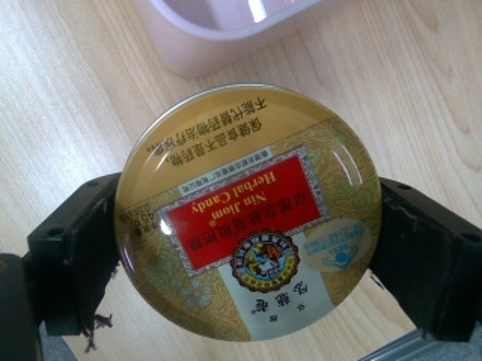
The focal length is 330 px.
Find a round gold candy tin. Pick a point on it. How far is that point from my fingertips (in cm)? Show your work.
Where the fingertips would meet: at (234, 205), depth ≈ 11.2 cm
Round gold candy tin: at (247, 214), depth ≈ 8.1 cm
Ahead = object depth - fingertip depth = 8.1 - 11.2 = -3.1 cm
Right of the fingertips ≈ 0.1 cm
Down from the fingertips ≈ 0.0 cm
Distance = sqrt(ahead^2 + right^2 + down^2) = sqrt((-3.1)^2 + 0.1^2 + 0.0^2) = 3.1 cm
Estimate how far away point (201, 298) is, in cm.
8.5
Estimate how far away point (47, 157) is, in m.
0.221
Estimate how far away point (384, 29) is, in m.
0.233
